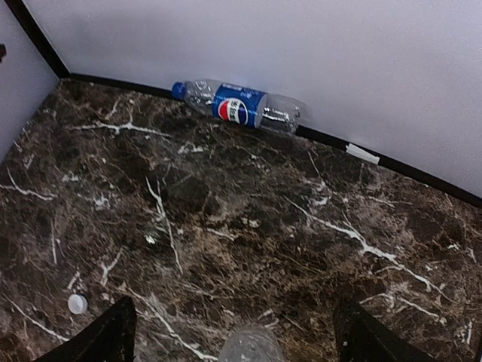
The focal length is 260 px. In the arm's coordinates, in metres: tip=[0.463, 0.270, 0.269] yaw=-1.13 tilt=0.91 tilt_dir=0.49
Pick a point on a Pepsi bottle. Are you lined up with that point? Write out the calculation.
Pepsi bottle: pixel (251, 108)
Going straight down, the gripper lands at: (248, 305)
Offset right in the image ≈ 0.015 m
Offset up in the image ≈ 0.283 m
Image right, in the arm's axes = (cos(yaw), sin(yaw)) = (cos(-1.13), sin(-1.13)) = (0.427, -0.904)
Image up, in the arm's axes = (-sin(yaw), cos(yaw)) = (0.904, 0.427)
Move = offset right × image right + offset up × image up = 0.015 × (0.427, -0.904) + 0.283 × (0.904, 0.427) = (0.262, 0.107) m
New position = tip + move = (0.463, 0.270) + (0.262, 0.107) = (0.725, 0.377) m
Length of the move = √(0.262² + 0.107²) = 0.283 m
Lined up (within 0.02 m)? 0.283 ≥ 0.02, so no
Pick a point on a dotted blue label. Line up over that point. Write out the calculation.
Dotted blue label: pixel (236, 103)
Going straight down, the gripper lands at: (248, 305)
Offset right in the image ≈ -0.009 m
Offset up in the image ≈ 0.296 m
Image right, in the arm's axes = (cos(yaw), sin(yaw)) = (cos(-1.13), sin(-1.13)) = (0.427, -0.904)
Image up, in the arm's axes = (-sin(yaw), cos(yaw)) = (0.904, 0.427)
Move = offset right × image right + offset up × image up = -0.009 × (0.427, -0.904) + 0.296 × (0.904, 0.427) = (0.264, 0.135) m
New position = tip + move = (0.463, 0.270) + (0.264, 0.135) = (0.727, 0.405) m
Length of the move = √(0.264² + 0.135²) = 0.297 m
Lined up already (within 0.02 m)? 0.297 ≥ 0.02, so no
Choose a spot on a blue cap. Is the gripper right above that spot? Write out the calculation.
Blue cap: pixel (179, 87)
Going straight down, the gripper lands at: (248, 305)
Offset right in the image ≈ -0.113 m
Offset up in the image ≈ 0.356 m
Image right, in the arm's axes = (cos(yaw), sin(yaw)) = (cos(-1.13), sin(-1.13)) = (0.427, -0.904)
Image up, in the arm's axes = (-sin(yaw), cos(yaw)) = (0.904, 0.427)
Move = offset right × image right + offset up × image up = -0.113 × (0.427, -0.904) + 0.356 × (0.904, 0.427) = (0.274, 0.254) m
New position = tip + move = (0.463, 0.270) + (0.274, 0.254) = (0.737, 0.524) m
Length of the move = √(0.274² + 0.254²) = 0.374 m
Lined up (within 0.02 m)? 0.374 ≥ 0.02, so no
